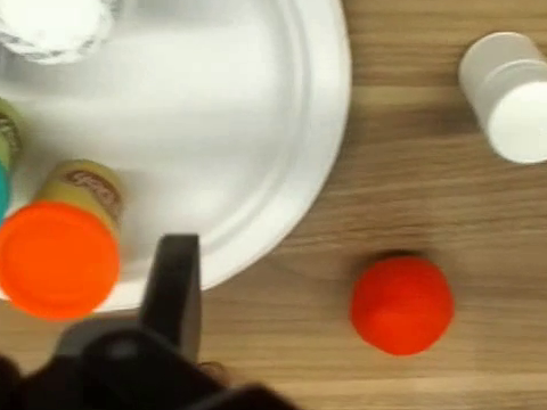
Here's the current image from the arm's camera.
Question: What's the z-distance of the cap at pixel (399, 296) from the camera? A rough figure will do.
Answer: 0.35 m

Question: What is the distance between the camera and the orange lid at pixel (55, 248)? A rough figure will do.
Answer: 0.32 m

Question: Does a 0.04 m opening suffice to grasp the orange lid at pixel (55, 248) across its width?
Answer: no

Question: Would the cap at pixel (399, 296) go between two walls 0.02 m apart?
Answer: no

